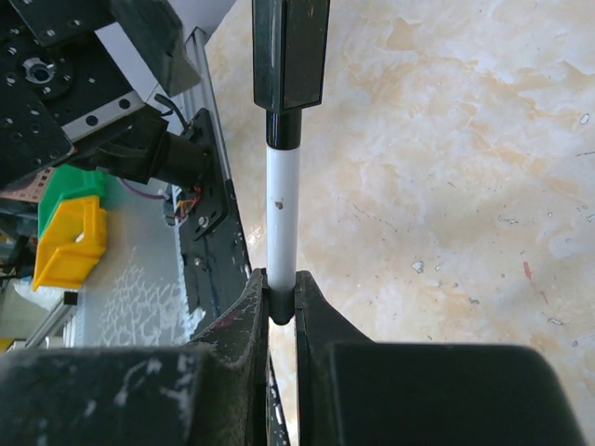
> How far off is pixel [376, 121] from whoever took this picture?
It's about 31.1 cm away.
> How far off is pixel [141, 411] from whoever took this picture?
It's about 3.0 cm away.
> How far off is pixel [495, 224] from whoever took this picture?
It's about 22.7 cm away.
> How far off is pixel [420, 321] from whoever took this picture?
It's about 24.6 cm away.
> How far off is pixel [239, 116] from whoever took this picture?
It's about 47.6 cm away.
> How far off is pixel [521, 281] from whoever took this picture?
It's about 21.0 cm away.
